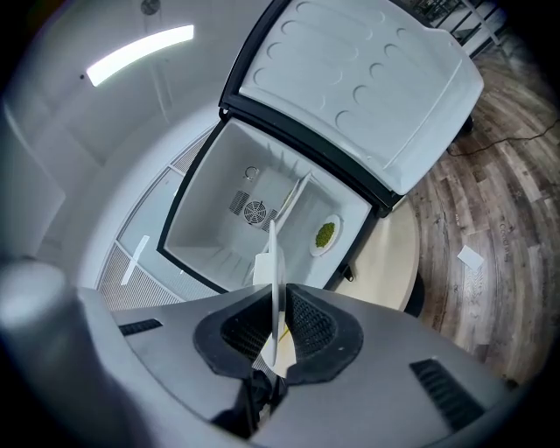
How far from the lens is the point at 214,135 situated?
261 millimetres

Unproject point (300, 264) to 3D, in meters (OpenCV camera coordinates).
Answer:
(0.072, 0.163, 0.473)

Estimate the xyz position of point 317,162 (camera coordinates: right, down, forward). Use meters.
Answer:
(0.081, -0.133, 0.280)

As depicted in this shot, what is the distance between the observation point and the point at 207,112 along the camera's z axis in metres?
1.63

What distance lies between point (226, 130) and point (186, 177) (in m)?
0.14

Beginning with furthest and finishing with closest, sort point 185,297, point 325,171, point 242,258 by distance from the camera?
1. point 185,297
2. point 242,258
3. point 325,171

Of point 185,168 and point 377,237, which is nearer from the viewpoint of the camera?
point 377,237

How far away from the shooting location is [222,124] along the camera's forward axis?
0.850 feet

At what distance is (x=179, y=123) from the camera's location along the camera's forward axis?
4.842 feet

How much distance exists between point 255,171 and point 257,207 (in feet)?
0.46

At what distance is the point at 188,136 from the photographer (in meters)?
1.47

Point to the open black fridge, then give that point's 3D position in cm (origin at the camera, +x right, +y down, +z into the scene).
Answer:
[262, 189], at (-7.2, -11.8, 48.3)

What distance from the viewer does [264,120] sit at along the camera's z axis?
8.68 inches

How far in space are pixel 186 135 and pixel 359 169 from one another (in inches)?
89.12

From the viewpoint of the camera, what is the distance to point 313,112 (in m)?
0.20

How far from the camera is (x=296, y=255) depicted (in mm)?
506

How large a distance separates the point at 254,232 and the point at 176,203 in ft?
0.94

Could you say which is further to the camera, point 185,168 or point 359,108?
point 185,168

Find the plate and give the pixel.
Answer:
[273, 258]
